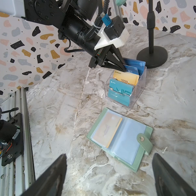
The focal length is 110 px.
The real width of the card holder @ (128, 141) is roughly 0.103 m.
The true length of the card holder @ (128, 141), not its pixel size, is 0.165 m.
